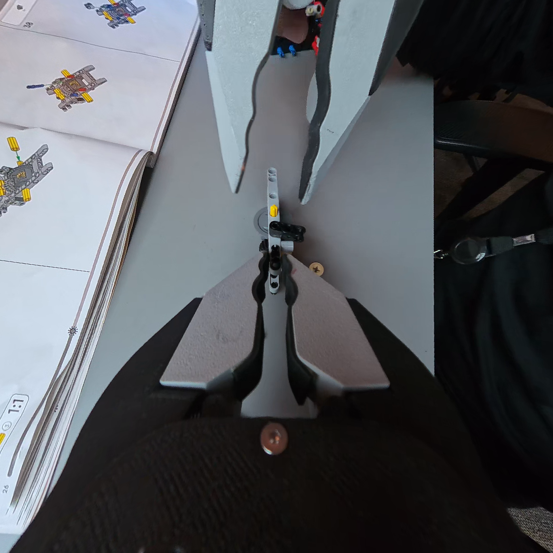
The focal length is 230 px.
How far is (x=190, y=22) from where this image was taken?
0.275 m

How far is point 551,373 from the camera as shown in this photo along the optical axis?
7.60 inches

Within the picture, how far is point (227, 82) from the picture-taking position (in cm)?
10.7

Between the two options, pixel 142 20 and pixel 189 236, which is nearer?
pixel 189 236

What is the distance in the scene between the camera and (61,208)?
178mm

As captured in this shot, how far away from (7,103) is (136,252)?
188mm

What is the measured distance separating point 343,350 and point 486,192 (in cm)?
52.0

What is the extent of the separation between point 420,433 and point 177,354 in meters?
0.068

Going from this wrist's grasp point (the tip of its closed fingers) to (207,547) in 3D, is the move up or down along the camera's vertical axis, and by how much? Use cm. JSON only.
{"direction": "down", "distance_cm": 5.8}

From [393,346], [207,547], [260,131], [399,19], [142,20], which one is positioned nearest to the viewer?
[207,547]

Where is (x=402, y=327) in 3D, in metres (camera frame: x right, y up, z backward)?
(0.106, -0.043, -0.195)

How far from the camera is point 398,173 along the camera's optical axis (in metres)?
0.249

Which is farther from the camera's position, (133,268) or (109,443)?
(133,268)

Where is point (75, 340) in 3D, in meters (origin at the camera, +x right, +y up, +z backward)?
(-0.134, -0.043, -0.154)

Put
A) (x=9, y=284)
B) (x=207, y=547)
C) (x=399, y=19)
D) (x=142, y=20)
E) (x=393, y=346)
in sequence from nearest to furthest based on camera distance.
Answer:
(x=207, y=547)
(x=393, y=346)
(x=399, y=19)
(x=9, y=284)
(x=142, y=20)

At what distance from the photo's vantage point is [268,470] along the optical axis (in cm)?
4.5

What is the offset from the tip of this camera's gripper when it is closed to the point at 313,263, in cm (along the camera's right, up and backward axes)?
(3.2, -0.3, -4.8)

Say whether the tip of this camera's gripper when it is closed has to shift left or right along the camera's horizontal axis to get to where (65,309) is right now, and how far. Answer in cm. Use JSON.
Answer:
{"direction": "left", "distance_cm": 14.5}

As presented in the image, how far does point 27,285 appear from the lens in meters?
0.163

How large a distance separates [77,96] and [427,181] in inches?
14.19

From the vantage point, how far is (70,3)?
0.260 meters

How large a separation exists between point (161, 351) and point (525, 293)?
302 millimetres

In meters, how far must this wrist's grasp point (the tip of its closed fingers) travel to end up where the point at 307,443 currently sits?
0.115

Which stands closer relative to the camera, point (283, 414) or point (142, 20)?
point (283, 414)

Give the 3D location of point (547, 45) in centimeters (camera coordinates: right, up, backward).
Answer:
(27.1, 23.1, -23.2)

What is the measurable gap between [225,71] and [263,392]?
0.613 ft

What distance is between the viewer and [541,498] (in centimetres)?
24.6
